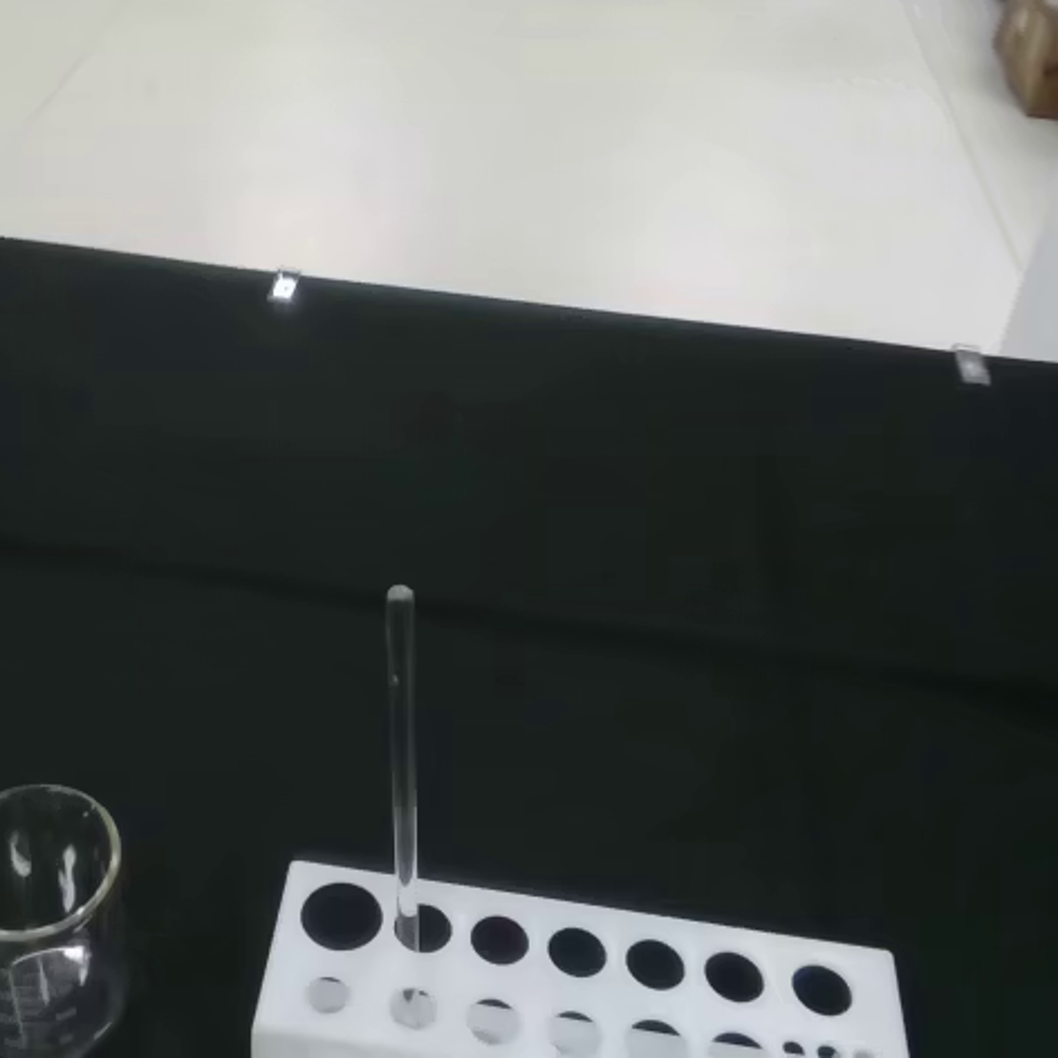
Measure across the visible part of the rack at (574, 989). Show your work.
Real span ≈ 23.1 cm
Edges: (267, 959), (893, 959)
Apparent span = 893 - 267 = 626 px
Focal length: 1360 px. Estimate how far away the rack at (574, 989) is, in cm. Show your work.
Distance = focal length × real span / apparent span = 1360 × 23.1 / 626 = 50.2 cm
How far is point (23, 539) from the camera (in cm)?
77.7
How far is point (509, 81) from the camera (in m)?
2.827
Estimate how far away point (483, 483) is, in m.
0.841
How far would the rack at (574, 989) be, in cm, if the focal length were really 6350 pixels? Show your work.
Distance = focal length × real span / apparent span = 6350 × 23.1 / 626 = 234.3 cm
